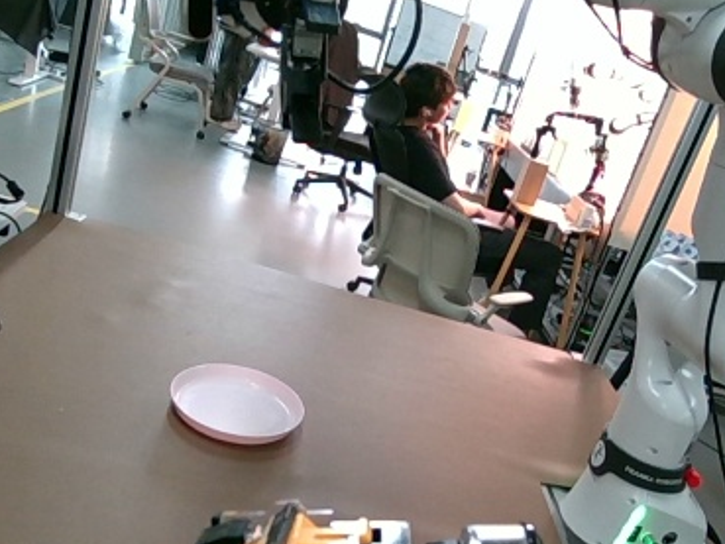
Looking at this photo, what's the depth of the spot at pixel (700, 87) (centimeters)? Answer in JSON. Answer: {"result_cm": 76.7}
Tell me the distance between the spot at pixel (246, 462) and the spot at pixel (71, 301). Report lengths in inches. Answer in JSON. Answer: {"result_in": 18.4}
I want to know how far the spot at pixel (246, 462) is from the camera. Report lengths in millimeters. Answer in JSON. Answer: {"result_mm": 970}
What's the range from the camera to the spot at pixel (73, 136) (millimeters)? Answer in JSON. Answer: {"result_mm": 1524}
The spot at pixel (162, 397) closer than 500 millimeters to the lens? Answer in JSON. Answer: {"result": false}
